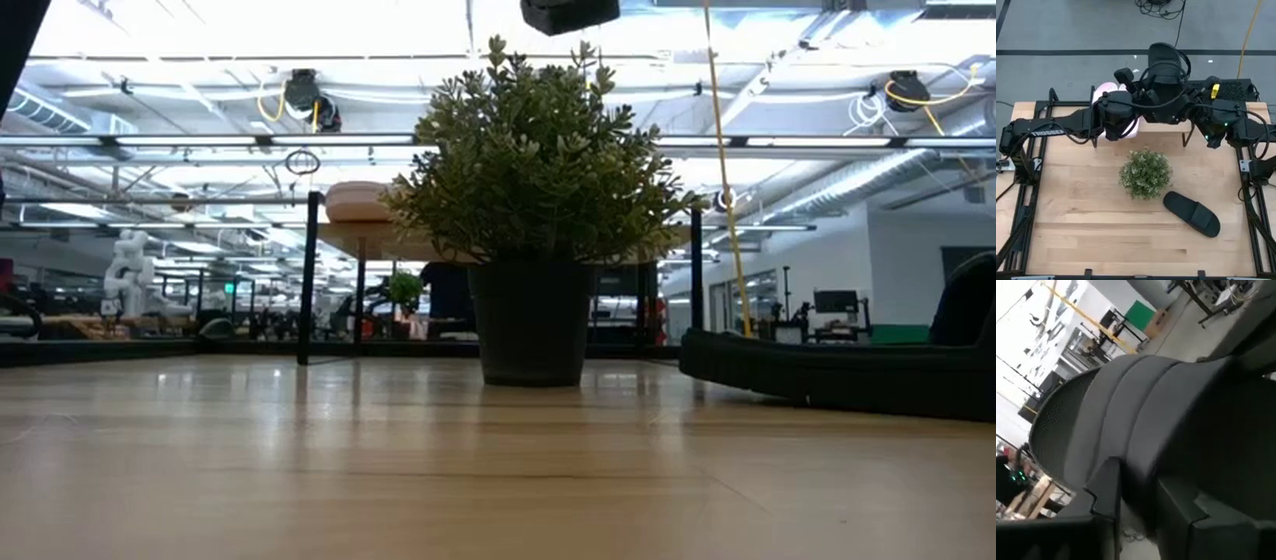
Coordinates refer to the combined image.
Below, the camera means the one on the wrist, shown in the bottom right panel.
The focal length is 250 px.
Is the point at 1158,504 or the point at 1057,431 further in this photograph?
the point at 1057,431

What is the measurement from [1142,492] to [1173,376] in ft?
0.152

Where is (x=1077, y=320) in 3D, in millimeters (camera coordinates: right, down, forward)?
(-1036, -1744, 4355)

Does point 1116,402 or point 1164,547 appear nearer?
point 1164,547

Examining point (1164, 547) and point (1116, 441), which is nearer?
point (1164, 547)

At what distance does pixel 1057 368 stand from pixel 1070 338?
0.574 metres

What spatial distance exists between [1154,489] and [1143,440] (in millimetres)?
18

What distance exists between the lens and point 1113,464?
0.312 ft

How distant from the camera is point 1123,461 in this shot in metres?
0.101

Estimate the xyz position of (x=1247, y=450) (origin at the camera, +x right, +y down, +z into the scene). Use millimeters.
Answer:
(44, 12, 105)

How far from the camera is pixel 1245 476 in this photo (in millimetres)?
102

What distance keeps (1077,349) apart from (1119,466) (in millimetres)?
4619

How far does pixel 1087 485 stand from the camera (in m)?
0.076

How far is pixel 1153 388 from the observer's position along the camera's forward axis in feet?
0.332

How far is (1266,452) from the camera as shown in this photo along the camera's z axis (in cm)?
10.5

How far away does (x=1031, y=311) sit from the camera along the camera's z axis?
3884 millimetres

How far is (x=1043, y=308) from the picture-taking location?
4.012m
